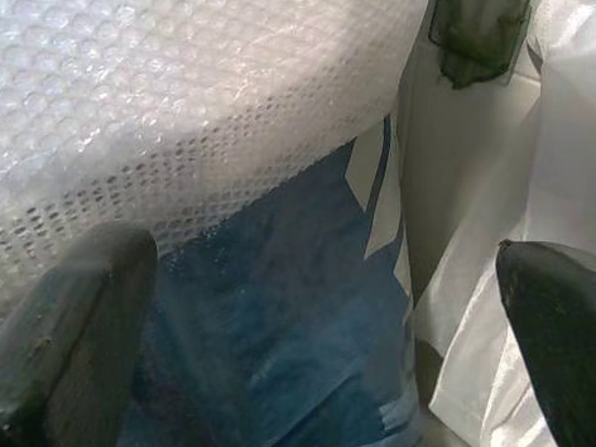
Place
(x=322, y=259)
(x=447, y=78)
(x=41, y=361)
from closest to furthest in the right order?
(x=41, y=361) < (x=322, y=259) < (x=447, y=78)

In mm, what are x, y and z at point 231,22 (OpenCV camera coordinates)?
(-30, -92, 226)

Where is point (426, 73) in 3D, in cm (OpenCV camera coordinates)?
(13.2, -15.5, 52.3)

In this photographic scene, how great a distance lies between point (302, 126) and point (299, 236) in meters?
0.092

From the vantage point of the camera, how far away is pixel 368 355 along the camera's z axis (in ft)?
1.549

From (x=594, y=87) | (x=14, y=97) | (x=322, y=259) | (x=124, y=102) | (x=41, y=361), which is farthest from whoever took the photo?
(x=322, y=259)

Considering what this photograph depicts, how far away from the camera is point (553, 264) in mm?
85

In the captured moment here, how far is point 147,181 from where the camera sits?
24.3 cm

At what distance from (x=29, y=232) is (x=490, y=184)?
412 millimetres

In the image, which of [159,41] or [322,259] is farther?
[322,259]

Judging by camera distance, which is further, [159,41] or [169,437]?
[169,437]

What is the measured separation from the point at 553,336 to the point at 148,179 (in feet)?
0.654

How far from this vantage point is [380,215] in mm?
443

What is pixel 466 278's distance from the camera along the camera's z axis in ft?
1.810

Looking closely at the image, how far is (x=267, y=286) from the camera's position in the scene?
1.193 feet

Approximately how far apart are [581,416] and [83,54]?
18.8 cm

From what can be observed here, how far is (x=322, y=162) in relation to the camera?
36.4cm

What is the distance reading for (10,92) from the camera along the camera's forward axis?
0.177 metres

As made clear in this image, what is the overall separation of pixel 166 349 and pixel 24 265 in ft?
0.377

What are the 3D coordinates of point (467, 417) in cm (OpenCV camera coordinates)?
(18.0, 20.6, 55.6)

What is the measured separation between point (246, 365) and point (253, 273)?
72 mm

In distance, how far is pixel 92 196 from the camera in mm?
226
